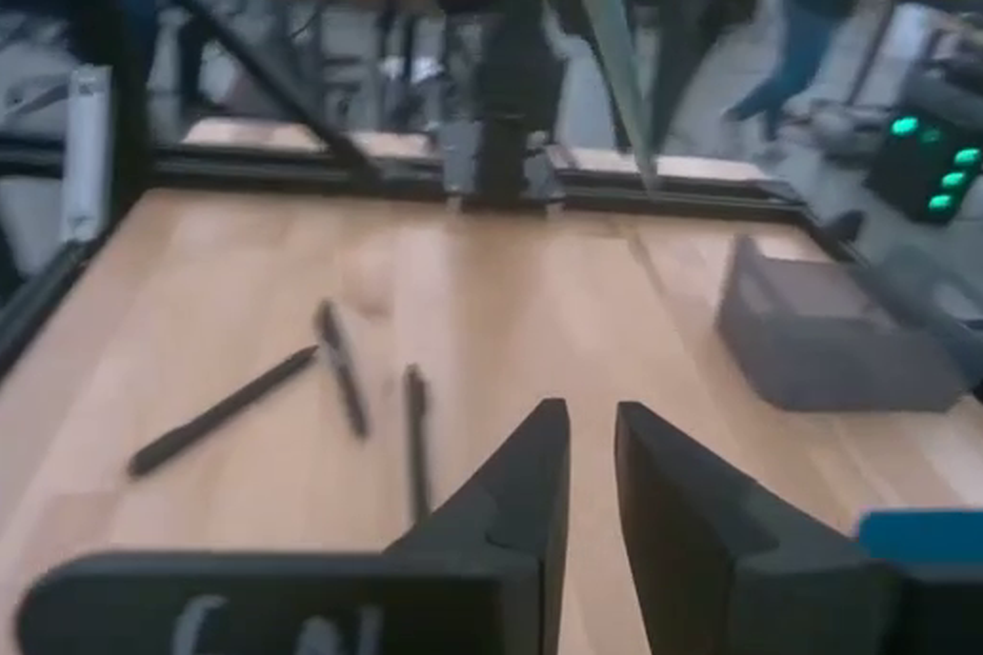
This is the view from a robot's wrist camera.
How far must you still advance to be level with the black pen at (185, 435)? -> The black pen at (185, 435): 221 millimetres.
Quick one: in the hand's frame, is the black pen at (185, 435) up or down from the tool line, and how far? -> You'd move 127 millimetres down.
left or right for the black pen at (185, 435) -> left
